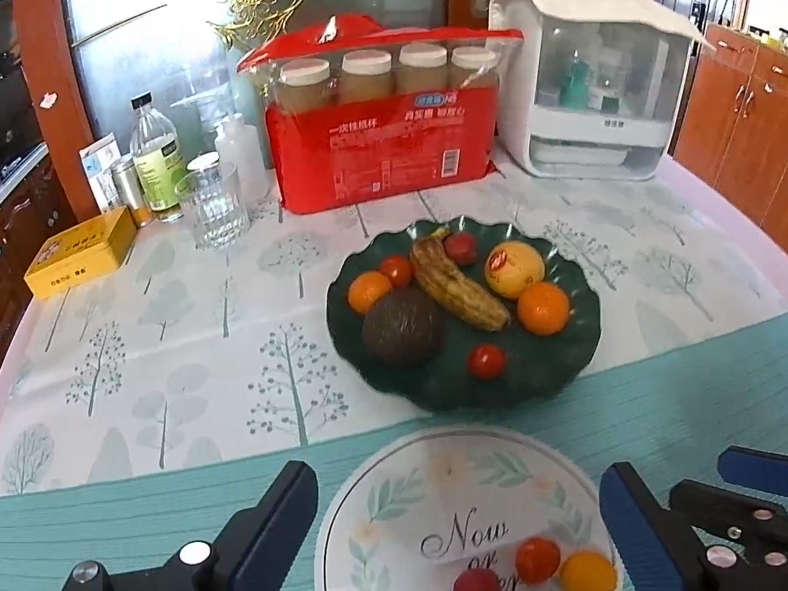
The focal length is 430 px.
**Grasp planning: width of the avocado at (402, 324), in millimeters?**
60 mm

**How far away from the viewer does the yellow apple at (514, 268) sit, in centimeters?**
36.0 cm

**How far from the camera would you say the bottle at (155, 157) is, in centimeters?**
42.3 cm

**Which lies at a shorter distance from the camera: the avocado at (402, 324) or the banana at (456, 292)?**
the avocado

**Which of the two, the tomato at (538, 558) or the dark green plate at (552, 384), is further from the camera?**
the dark green plate

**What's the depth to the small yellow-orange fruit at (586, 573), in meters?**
0.222 m

